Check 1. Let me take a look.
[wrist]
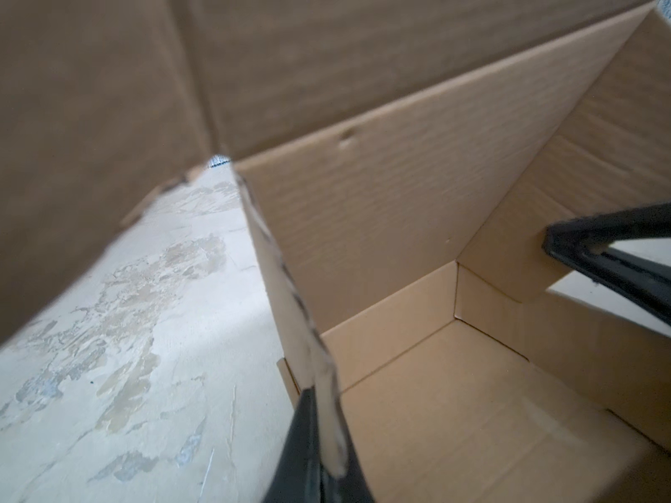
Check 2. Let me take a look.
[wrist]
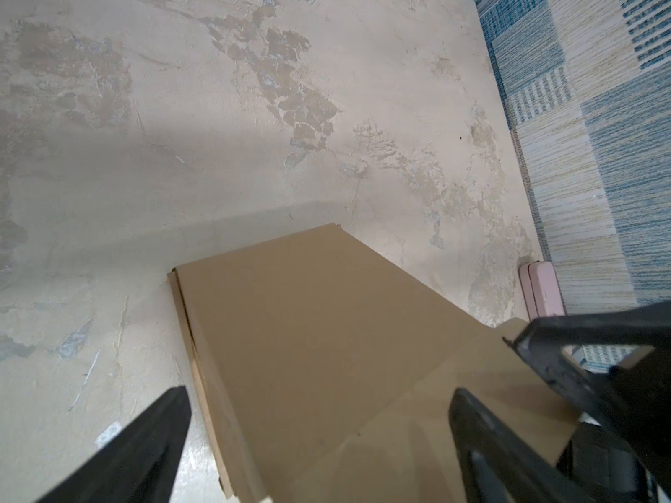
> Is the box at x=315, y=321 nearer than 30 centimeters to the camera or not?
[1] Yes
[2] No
1
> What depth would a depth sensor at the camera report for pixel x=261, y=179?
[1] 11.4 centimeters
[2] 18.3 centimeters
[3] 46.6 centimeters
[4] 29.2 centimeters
4
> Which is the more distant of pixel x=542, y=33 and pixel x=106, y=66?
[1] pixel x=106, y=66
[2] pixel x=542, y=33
2
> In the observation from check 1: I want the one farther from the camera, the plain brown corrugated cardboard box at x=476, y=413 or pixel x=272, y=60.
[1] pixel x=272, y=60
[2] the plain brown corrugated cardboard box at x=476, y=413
2
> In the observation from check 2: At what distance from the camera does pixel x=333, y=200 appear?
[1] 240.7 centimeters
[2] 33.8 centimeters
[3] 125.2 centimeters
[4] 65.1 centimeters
2
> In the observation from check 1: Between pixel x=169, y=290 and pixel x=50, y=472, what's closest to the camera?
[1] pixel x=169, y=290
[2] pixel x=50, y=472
2
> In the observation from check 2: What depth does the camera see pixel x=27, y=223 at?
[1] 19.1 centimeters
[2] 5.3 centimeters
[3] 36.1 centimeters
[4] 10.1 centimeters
1
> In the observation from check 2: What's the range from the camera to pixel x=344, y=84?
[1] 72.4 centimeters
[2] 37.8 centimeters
2
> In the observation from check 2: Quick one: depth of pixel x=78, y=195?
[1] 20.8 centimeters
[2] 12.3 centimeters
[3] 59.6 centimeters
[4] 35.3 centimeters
1
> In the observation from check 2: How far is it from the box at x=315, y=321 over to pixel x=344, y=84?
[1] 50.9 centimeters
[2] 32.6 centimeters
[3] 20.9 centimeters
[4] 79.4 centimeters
2
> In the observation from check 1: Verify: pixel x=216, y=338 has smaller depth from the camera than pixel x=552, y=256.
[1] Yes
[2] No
2
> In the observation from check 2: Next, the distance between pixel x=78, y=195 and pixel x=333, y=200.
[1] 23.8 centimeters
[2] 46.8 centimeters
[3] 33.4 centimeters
1
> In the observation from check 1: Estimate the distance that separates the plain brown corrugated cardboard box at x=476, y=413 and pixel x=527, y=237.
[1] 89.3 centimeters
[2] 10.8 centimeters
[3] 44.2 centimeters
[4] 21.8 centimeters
2
